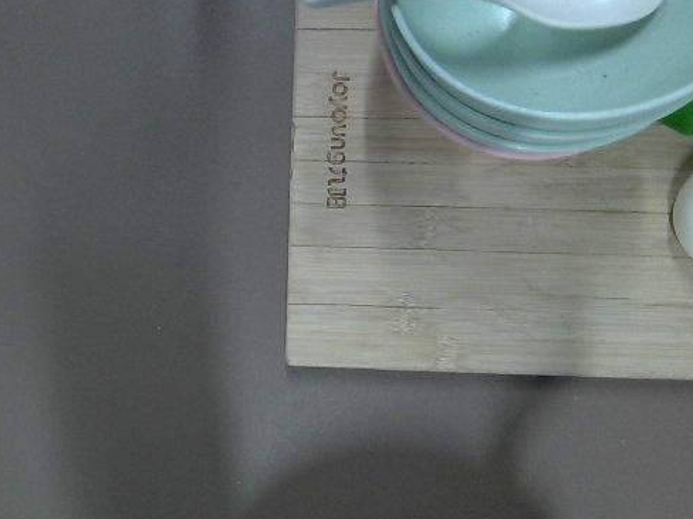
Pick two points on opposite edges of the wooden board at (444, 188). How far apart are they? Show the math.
Physical span ≈ 19.5 cm
Edge pixels: (291, 183), (673, 197)
Span in the image = √((673 - 291)² + (197 - 183)²) = 382 px
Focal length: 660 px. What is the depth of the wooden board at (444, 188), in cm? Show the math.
Distance from the camera = focal length · physical span / span in the image = 660 · 19.5 / 382 = 33.7 cm
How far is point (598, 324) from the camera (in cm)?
34.1
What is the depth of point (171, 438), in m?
0.366
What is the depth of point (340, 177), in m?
0.343
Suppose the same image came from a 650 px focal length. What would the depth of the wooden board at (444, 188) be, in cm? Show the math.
Distance from the camera = focal length · physical span / span in the image = 650 · 19.5 / 382 = 33.2 cm
